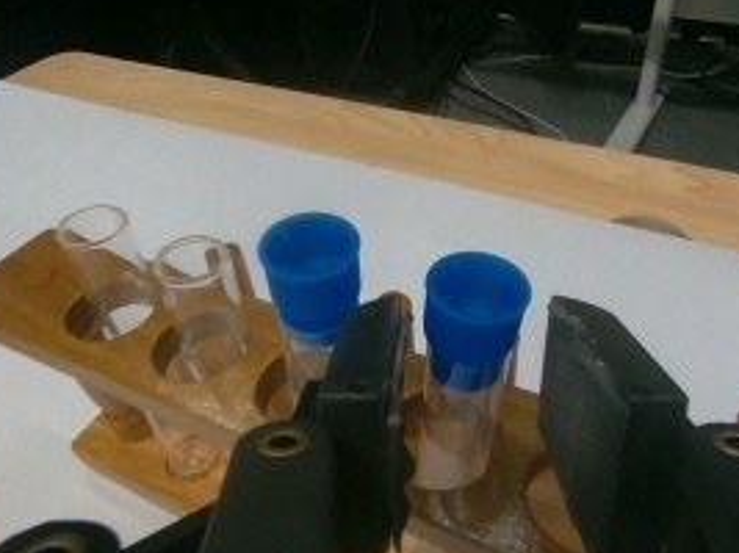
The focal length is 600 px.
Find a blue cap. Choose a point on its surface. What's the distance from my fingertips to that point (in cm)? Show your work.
Where the fingertips would meet: at (462, 352), depth ≈ 11.2 cm
Blue cap: at (477, 286), depth ≈ 8.3 cm
Ahead = object depth − fingertip depth = 8.3 − 11.2 = -2.9 cm
Right of the fingertips ≈ 0.0 cm
Down from the fingertips ≈ -1.1 cm
Distance = √(ahead² + right² + down²) = √((-2.9)² + 0.0² + (-1.1)²) = 3.1 cm
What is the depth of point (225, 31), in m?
1.464
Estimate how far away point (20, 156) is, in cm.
38.4
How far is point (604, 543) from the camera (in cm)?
7.5
